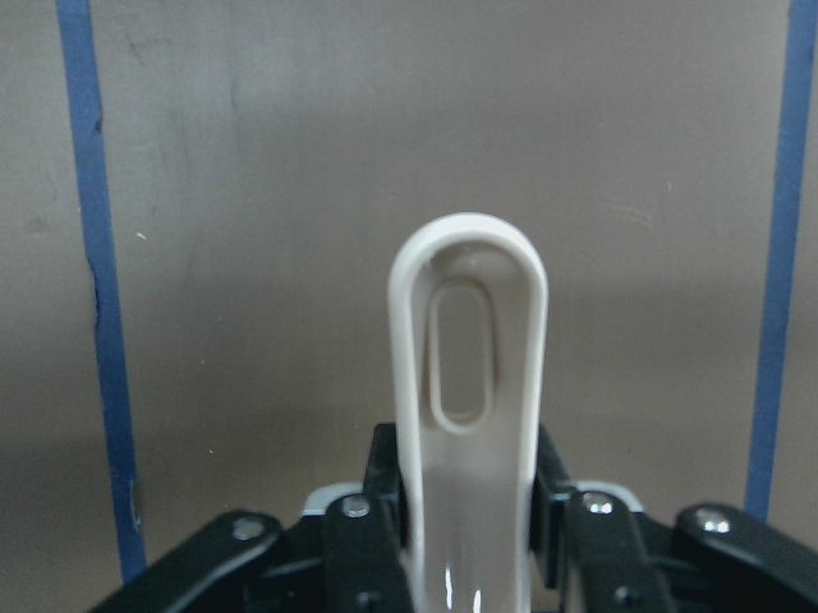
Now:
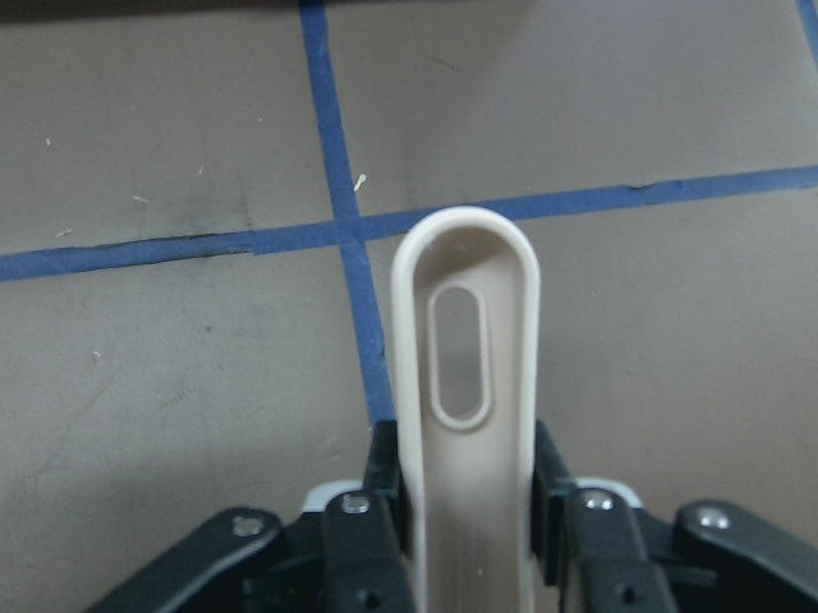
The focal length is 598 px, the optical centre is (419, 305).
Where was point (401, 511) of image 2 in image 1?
moved
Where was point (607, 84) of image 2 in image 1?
out of view
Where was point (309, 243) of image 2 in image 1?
out of view
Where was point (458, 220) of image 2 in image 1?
moved
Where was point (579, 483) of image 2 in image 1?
on the gripper
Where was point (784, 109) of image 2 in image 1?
out of view
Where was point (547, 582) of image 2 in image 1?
on the gripper
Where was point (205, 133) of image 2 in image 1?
out of view
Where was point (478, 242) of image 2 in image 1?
moved
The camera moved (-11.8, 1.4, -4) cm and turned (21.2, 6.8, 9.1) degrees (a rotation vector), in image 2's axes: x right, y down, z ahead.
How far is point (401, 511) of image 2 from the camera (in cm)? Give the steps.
In image 1: it moved, so can't triangulate
Depth ≈ 13.3 cm
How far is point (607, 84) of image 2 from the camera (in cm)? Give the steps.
In image 1: out of view, so can't triangulate
Depth ≈ 26.7 cm
